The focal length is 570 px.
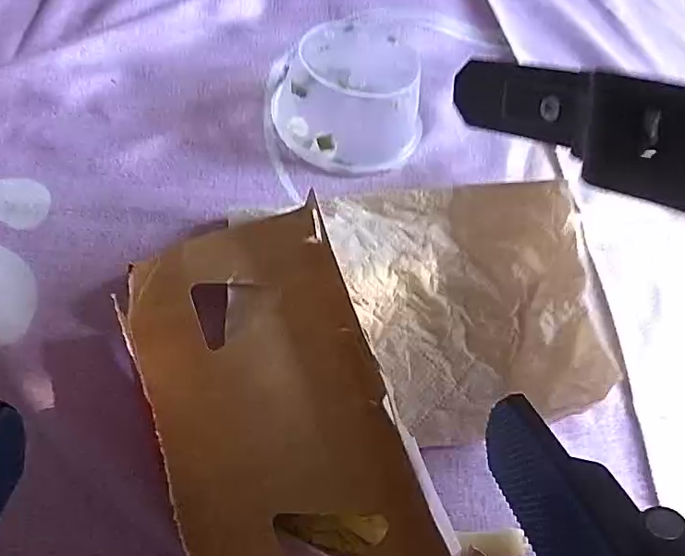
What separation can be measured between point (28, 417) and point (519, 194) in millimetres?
159

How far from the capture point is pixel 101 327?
145 millimetres

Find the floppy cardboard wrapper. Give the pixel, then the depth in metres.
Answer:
[298,445], 0.122 metres

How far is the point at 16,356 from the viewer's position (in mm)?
135

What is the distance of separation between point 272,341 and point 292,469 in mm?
31

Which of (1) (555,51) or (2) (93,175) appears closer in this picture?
(2) (93,175)

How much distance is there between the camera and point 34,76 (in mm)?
185

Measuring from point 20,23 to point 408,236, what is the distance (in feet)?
0.641

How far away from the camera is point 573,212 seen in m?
0.177

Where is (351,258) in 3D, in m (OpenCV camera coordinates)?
(0.003, -0.006, 0.160)

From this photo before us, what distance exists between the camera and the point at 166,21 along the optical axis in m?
0.215

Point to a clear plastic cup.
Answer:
(351, 103)

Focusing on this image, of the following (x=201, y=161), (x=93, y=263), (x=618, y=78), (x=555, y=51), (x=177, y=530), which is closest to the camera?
(x=618, y=78)

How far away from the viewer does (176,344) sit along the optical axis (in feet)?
0.440

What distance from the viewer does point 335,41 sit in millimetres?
184

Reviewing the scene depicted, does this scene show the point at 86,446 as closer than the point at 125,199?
Yes

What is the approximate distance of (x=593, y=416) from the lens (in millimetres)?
160

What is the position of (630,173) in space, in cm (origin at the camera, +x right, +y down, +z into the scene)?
(4.5, -1.5, 8.0)
